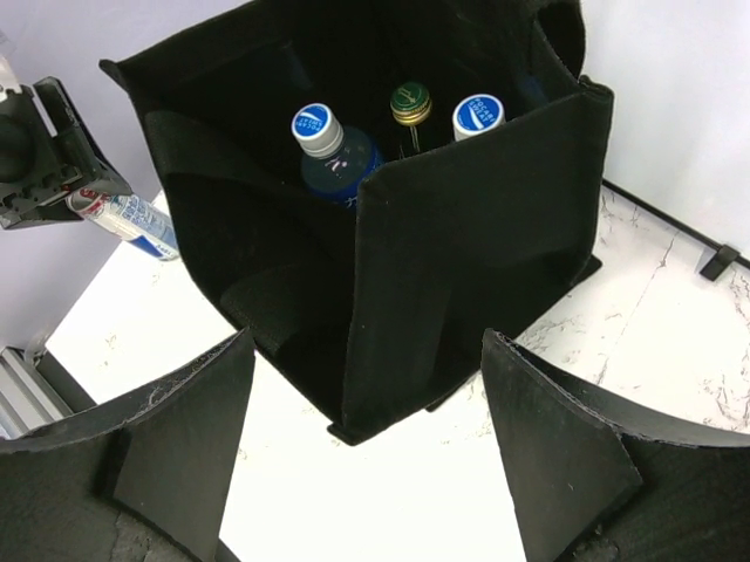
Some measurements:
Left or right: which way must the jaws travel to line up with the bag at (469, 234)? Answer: right
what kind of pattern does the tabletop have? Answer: marble-like veining
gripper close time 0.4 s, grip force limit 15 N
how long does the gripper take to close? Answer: It takes 0.4 s to close.
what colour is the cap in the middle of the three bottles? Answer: It's green with a gold rim.
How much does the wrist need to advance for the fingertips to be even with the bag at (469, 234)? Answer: 9.7 centimeters
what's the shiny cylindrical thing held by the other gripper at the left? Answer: a drink can
